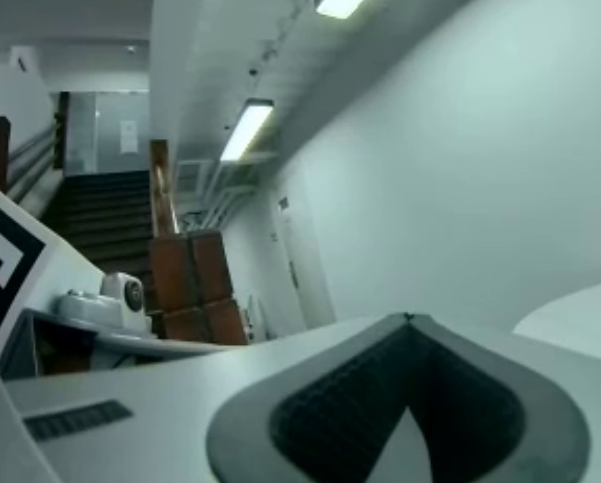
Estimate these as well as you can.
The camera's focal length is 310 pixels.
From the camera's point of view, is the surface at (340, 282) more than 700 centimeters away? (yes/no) No.
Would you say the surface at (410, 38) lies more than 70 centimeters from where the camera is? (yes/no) Yes.
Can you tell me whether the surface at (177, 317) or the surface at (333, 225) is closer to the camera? The surface at (177, 317).
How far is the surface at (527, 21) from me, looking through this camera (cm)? ~86 centimeters.
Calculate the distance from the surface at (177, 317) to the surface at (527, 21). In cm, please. ~159 centimeters.
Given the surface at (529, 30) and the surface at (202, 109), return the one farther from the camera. The surface at (202, 109).
